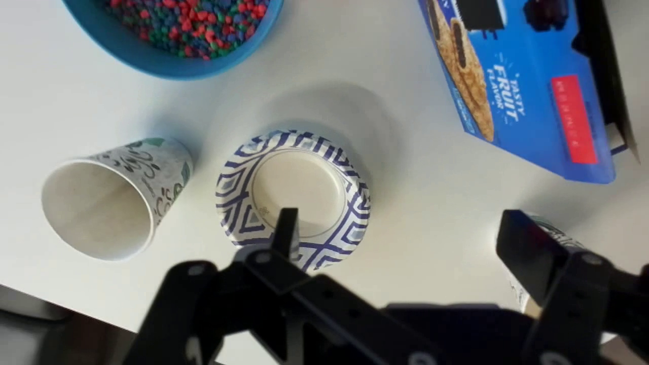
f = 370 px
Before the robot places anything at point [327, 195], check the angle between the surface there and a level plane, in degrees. 0
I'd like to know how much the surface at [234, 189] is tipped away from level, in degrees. 59
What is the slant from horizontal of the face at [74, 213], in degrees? 81
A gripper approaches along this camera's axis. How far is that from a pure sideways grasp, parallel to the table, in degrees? 67
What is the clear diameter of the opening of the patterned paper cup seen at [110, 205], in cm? 8.0
